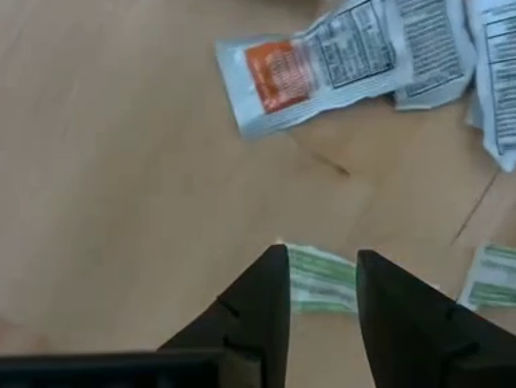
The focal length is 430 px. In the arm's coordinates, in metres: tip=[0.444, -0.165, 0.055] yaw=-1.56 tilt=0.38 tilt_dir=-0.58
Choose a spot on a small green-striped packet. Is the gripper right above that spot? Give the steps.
Small green-striped packet: pixel (320, 278)
Where the gripper would land: (296, 243)
Gap right in the image ≈ 0.009 m
Gap up in the image ≈ -0.012 m
Image right, in the arm's axes = (cos(yaw), sin(yaw)) = (cos(-1.56), sin(-1.56)) = (0.011, -1.000)
Image up, in the arm's axes = (-sin(yaw), cos(yaw)) = (1.000, 0.011)
Move = gap right × image right + gap up × image up = 0.009 × (0.011, -1.000) + (-0.012) × (1.000, 0.011) = (-0.012, -0.009) m
Goal = tip + move = (0.444, -0.165) + (-0.012, -0.009) = (0.432, -0.174) m
Length of the move = √((-0.012)² + (-0.009)²) = 0.015 m
Lined up (within 0.02 m)? 0.015 < 0.02, so yes
